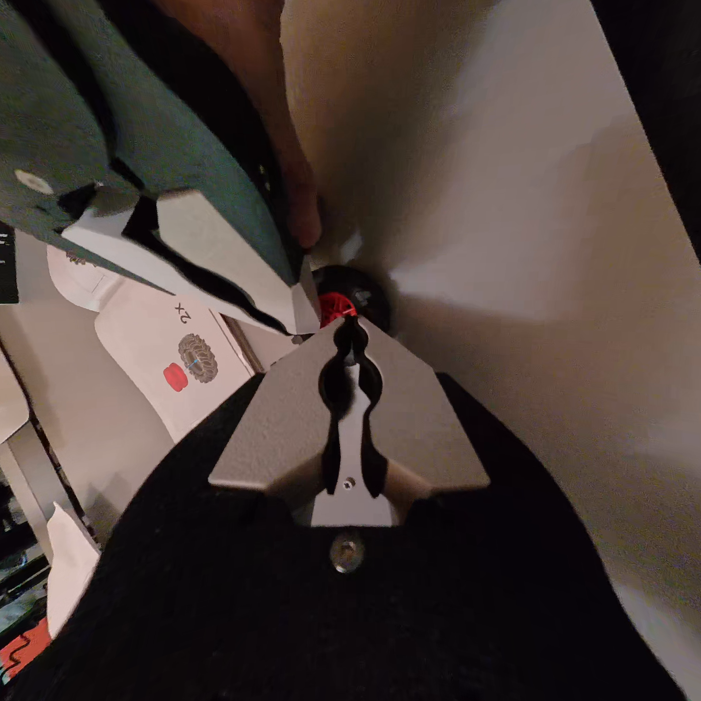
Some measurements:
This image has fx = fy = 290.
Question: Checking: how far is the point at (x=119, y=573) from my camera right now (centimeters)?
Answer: I'd estimate 5 cm.

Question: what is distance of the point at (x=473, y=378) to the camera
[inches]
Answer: I'd say 6 in.

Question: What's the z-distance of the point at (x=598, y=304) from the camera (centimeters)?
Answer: Close to 13 cm.

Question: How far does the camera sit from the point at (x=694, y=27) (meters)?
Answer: Somewhere near 0.11 m.

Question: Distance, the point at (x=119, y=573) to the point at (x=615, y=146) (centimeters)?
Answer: The distance is about 20 cm.

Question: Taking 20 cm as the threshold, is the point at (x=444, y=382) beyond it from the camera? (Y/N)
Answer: N

